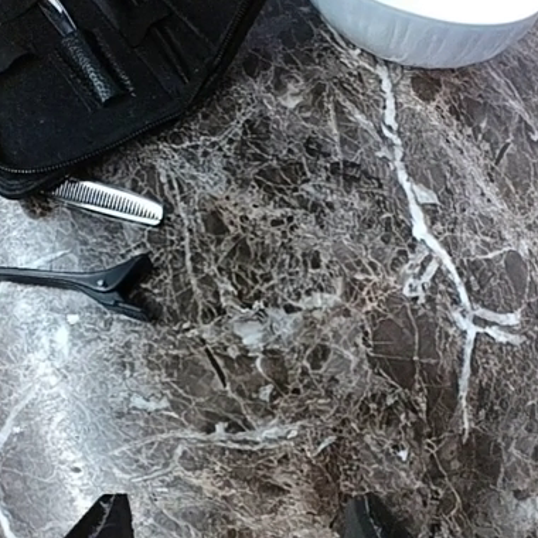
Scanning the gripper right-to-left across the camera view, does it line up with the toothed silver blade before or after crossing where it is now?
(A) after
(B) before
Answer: A
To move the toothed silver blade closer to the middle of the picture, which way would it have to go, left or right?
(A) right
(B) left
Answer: A
